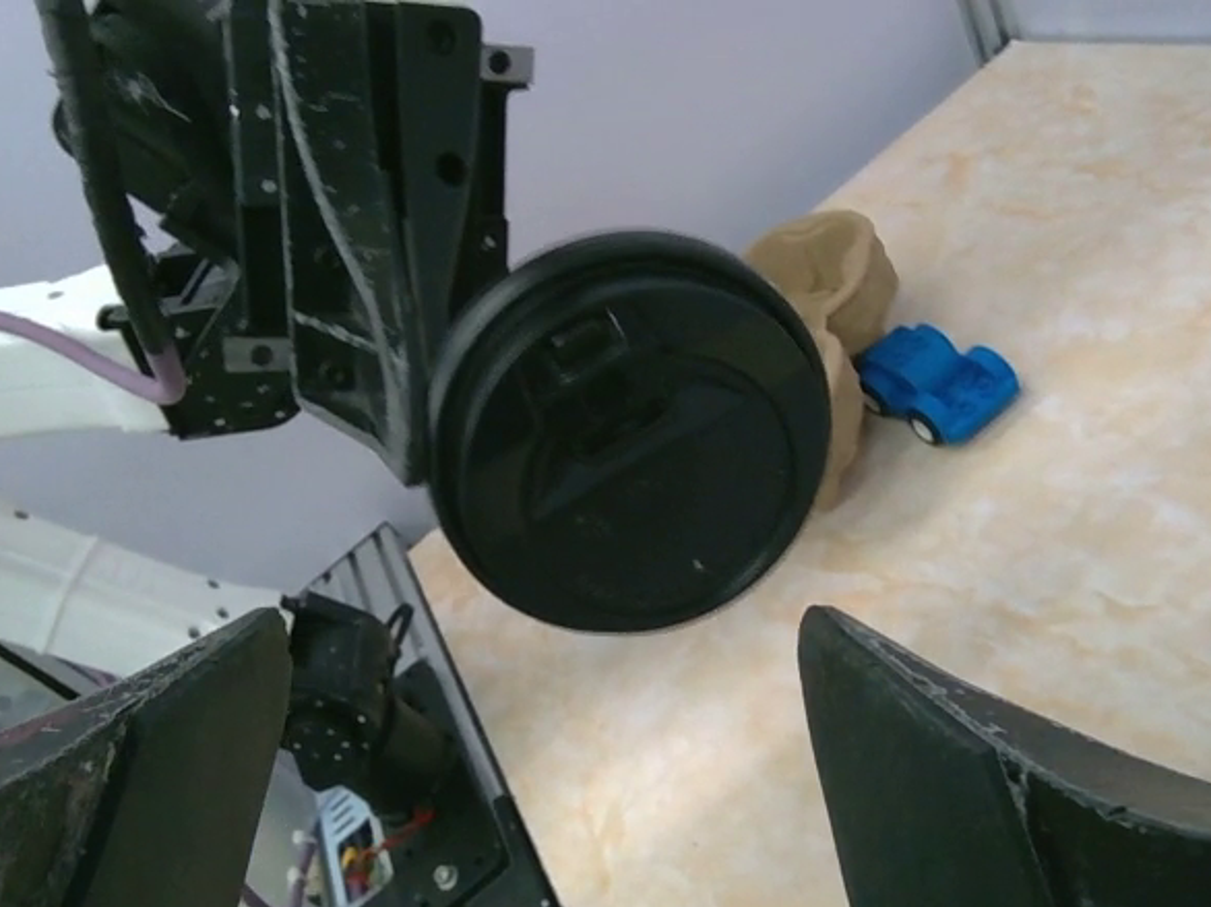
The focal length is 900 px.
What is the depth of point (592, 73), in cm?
72.5
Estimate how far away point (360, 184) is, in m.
0.206
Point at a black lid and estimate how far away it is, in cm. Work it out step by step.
Pixel: (625, 391)
Edges: (430, 431), (829, 431)
Size in pixels = 829 - 430 = 399 px
Physical size ~ 8.2 cm
Depth = focal length * physical size / size in pixels = 900 * 8.2 / 399 = 18.5 cm
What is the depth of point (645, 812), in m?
0.479
